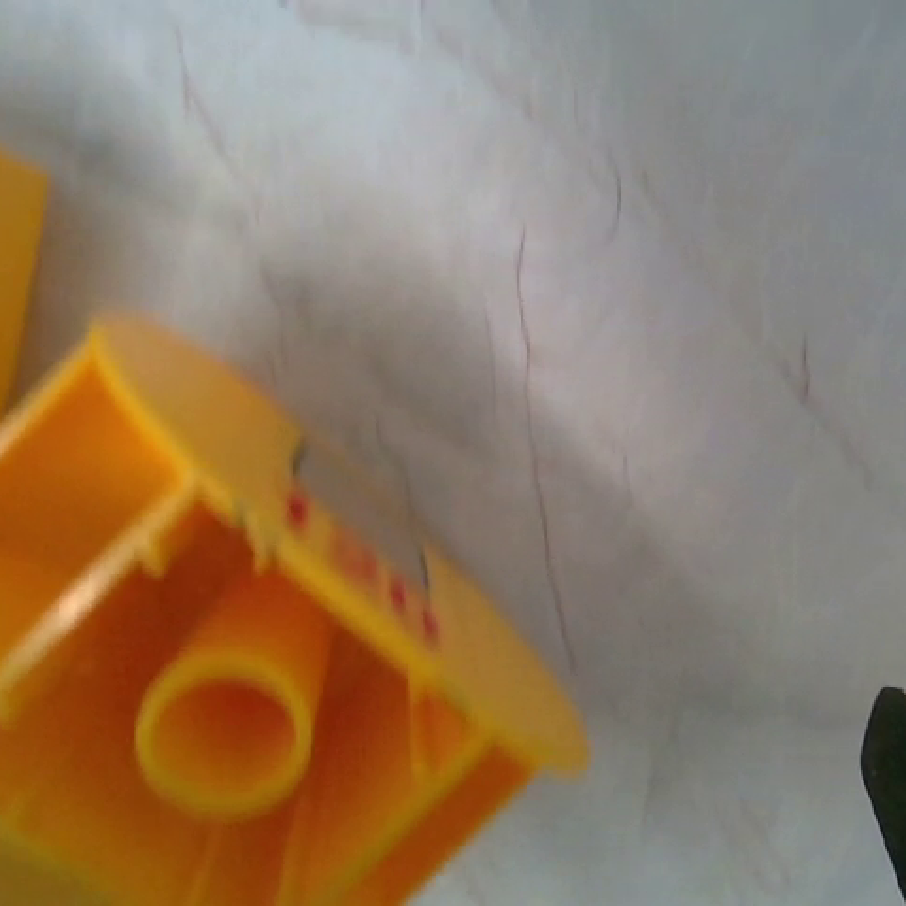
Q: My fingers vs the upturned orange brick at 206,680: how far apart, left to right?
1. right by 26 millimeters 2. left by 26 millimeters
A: 2. left by 26 millimeters
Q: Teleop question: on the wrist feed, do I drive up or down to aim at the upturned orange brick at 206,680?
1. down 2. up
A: 2. up
